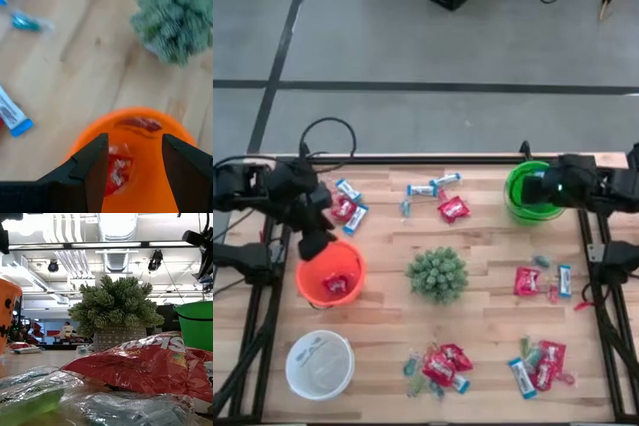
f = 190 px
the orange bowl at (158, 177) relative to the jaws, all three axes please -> Right 5.0 centimeters / down 14.5 centimeters / forward 14.5 centimeters
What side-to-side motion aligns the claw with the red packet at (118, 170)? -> Left 1.1 centimeters
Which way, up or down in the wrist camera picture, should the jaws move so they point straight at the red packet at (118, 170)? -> Down
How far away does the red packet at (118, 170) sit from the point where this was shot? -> About 31.6 centimeters
